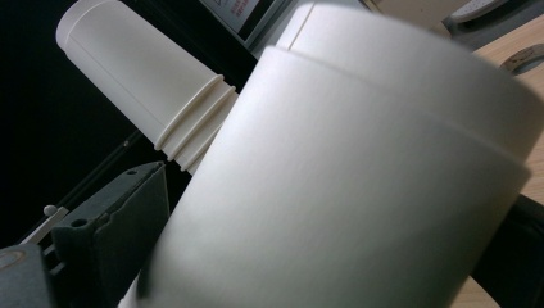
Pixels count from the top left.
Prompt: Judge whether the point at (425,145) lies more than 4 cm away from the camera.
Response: Yes

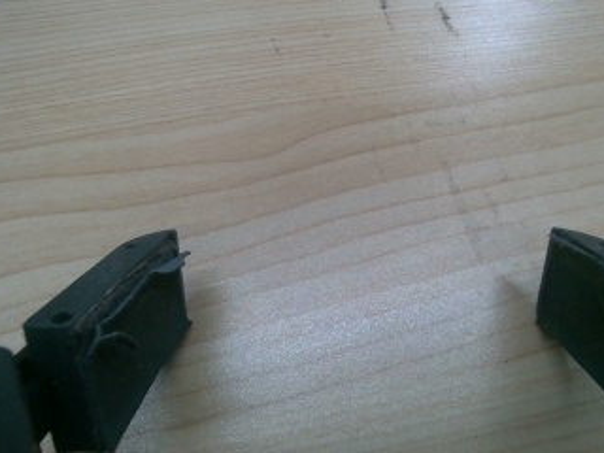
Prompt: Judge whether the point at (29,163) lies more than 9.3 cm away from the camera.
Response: Yes

